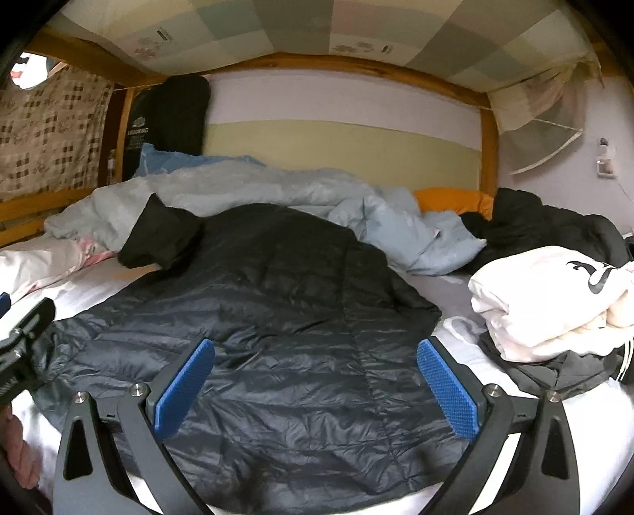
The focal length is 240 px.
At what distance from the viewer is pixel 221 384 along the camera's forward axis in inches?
8.01

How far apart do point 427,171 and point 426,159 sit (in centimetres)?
6.3

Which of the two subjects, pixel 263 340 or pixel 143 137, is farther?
pixel 143 137

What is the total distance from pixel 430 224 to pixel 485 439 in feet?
2.49

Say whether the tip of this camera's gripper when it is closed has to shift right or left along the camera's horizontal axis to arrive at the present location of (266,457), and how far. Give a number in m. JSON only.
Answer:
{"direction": "left", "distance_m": 0.039}

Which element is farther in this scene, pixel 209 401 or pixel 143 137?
pixel 143 137

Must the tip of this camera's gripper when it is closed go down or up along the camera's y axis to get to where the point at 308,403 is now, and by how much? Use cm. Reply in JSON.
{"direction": "down", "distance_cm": 8.6}

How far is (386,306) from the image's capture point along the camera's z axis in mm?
411

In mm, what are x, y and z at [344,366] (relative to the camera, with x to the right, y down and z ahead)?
(30, 107, 247)

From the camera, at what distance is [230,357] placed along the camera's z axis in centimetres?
24.0

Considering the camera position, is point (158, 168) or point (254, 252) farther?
point (158, 168)

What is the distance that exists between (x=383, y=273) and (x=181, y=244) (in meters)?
0.48

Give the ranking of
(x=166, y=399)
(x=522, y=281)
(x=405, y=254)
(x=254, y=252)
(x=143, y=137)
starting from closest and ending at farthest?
(x=166, y=399), (x=522, y=281), (x=254, y=252), (x=405, y=254), (x=143, y=137)

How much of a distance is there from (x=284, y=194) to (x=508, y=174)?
112.1 centimetres

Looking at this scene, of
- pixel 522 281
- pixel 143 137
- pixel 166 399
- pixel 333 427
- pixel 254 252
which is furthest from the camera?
pixel 143 137

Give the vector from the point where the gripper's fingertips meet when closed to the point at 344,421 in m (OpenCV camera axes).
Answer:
(0.023, 0.095, 0.048)

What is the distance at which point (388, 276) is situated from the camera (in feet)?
1.52

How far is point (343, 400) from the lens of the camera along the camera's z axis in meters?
0.20

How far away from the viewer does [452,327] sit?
374 mm

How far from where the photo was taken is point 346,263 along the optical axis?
44.7cm

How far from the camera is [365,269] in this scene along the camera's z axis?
1.480ft

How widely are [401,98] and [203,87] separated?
3.158 feet

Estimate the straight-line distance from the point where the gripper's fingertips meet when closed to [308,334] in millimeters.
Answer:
183

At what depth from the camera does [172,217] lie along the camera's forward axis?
0.56 meters

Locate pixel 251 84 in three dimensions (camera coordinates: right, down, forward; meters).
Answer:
(-0.317, -0.876, 0.899)

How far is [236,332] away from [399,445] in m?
0.21

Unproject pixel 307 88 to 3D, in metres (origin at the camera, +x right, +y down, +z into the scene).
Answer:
(-0.044, -0.838, 0.924)
